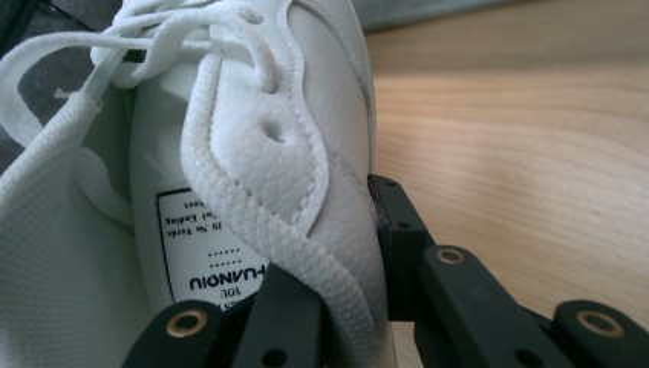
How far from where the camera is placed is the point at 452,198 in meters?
0.213

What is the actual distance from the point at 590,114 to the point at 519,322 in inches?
6.73

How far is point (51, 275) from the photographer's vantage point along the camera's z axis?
8.2 cm

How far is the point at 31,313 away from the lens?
7.6cm

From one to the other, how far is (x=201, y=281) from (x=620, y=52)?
22.8 cm

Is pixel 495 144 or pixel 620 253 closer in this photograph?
pixel 620 253

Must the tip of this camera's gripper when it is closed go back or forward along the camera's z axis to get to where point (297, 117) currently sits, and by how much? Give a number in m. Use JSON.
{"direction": "back", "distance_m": 0.032}

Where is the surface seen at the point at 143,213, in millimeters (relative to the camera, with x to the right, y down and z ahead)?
(-63, 11, 116)

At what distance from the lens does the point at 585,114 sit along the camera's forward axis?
0.174 meters

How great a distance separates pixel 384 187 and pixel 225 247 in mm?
55

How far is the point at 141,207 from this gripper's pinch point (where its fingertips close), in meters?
0.073

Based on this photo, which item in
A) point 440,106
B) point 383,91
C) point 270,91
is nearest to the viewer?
point 270,91

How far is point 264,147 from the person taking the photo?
7.1 cm

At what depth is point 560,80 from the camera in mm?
189

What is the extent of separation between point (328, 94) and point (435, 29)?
9.22 inches

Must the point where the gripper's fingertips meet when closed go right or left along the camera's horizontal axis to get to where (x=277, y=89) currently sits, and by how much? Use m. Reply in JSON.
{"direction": "left", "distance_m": 0.020}

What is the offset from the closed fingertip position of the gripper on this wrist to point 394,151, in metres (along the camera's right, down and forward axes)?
(0.047, -0.032, 0.151)

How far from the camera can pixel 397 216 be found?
0.265 feet

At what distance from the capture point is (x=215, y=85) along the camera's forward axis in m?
0.082

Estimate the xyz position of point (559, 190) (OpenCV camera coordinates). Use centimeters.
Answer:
(12.2, 0.4, 17.0)

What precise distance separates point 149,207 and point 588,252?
18.8cm

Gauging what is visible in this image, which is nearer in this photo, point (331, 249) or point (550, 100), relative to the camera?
point (331, 249)

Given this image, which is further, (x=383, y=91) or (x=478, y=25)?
(x=383, y=91)

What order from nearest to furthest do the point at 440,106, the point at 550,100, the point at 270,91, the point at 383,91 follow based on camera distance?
the point at 270,91 < the point at 550,100 < the point at 440,106 < the point at 383,91

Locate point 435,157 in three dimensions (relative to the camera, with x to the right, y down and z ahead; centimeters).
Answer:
(7.8, -1.9, 23.4)

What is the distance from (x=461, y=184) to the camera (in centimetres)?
21.1

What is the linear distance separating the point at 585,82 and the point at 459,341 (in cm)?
19.1
